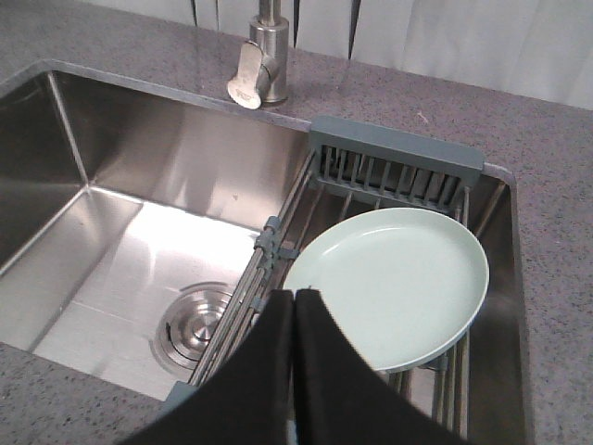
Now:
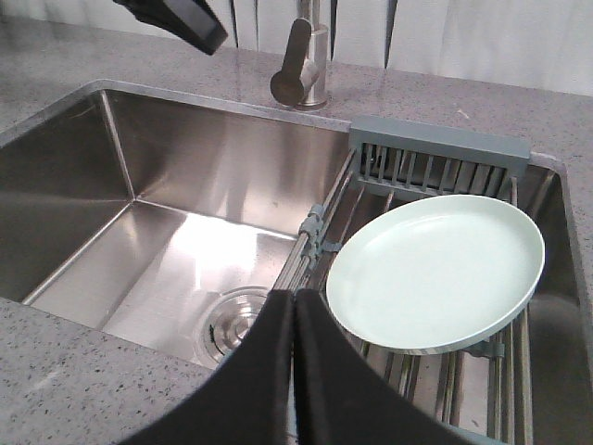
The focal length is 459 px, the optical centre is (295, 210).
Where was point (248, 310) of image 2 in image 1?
[206, 306]
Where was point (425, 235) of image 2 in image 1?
[380, 246]
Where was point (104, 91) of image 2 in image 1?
[51, 72]
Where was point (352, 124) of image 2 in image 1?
[312, 125]
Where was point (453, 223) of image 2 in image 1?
[407, 235]
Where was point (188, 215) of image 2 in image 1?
[144, 204]
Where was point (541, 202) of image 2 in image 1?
[492, 209]
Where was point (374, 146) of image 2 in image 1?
[334, 148]
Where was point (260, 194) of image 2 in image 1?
[220, 186]
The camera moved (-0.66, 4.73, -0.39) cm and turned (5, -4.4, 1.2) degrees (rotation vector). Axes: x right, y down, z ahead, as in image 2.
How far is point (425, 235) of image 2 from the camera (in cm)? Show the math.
In image 1: (380, 246)
Lens distortion: small
With the camera's turn undone = (380, 246) rotated by (-5, 4.4, -1.2) degrees = (419, 285)
Parallax in y = 285 - 235 = 50 px
Pixels from centre = 285 - 210 = 75 px
Depth = (focal length · move down - pixels from centre · move ahead) / parallax = (459 · 4.73 - 75 · (-0.39)) / 50 = (2171.07 - (-29.25)) / 50 = 2200.32 / 50 = 44.0 cm
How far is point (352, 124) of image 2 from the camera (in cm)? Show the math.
In image 1: (312, 125)
Lens distortion: small
With the camera's turn undone = (312, 125) rotated by (-5, 4.4, -1.2) degrees = (346, 165)
Parallax in y = 165 - 124 = 41 px
Pixels from centre = 165 - 210 = -45 px
Depth = (focal length · move down - pixels from centre · move ahead) / parallax = (459 · 4.73 - (-45) · (-0.39)) / 41 = (2171.07 - 17.55) / 41 = 2153.52 / 41 = 52.5 cm
